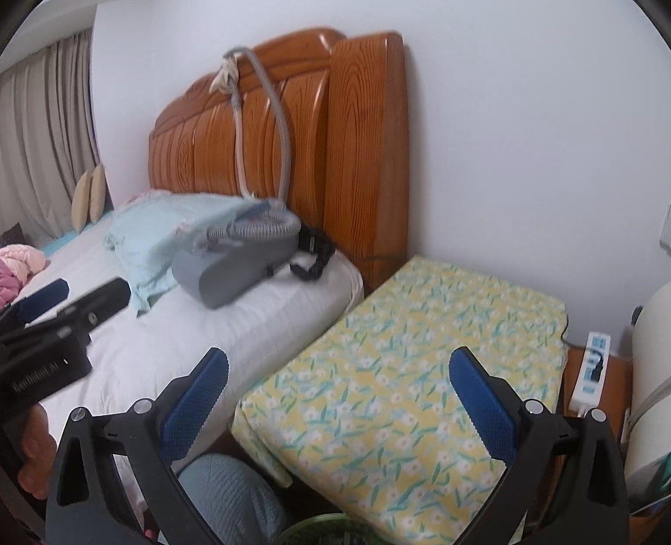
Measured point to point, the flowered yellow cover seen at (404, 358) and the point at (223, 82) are 88.0 cm apart.
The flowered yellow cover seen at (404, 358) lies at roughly 41.2 cm from the camera.
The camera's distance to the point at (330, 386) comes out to 38.1 cm.
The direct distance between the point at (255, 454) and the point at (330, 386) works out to 18.9 cm.
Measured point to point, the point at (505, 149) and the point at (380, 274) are 40.0 cm apart.
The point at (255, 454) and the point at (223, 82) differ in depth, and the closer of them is the point at (255, 454).
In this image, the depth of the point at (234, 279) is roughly 47.3 cm.
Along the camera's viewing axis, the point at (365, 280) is 61.0 cm out.
